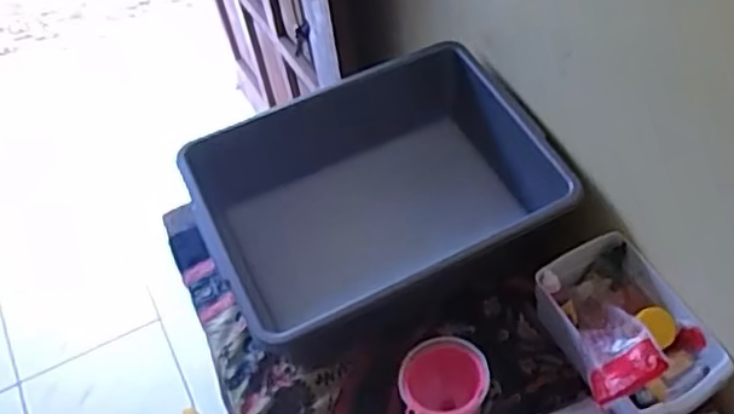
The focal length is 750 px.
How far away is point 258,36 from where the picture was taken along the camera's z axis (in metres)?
1.567

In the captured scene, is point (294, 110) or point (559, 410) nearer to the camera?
point (559, 410)

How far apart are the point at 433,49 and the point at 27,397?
116.0cm

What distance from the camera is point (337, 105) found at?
955 mm

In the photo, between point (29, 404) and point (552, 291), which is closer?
point (552, 291)

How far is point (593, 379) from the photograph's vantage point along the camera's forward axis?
0.658 meters

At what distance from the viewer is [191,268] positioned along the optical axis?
36.90 inches

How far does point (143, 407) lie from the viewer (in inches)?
61.12

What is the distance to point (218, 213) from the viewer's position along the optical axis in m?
0.979

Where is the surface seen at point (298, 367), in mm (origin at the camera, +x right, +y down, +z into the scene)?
(-75, 177, 838)

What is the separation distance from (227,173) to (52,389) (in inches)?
34.97

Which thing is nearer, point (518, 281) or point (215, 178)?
point (518, 281)

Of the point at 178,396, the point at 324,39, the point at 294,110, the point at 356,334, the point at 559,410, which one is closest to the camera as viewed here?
the point at 559,410

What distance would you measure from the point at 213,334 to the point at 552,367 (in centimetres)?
38.8

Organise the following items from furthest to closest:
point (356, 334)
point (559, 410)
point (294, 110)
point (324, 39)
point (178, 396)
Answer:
point (178, 396)
point (324, 39)
point (294, 110)
point (356, 334)
point (559, 410)

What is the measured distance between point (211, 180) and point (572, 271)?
0.459m

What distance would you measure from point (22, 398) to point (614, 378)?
133.3 centimetres

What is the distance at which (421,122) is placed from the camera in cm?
98.9

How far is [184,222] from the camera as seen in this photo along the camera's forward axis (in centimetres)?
99.6

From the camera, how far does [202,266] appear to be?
932mm

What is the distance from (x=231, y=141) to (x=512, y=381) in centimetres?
44.4

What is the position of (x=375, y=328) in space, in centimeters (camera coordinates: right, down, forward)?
(1.0, 13.6, 83.8)

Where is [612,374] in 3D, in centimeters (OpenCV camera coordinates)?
(21.9, 15.0, 64.6)
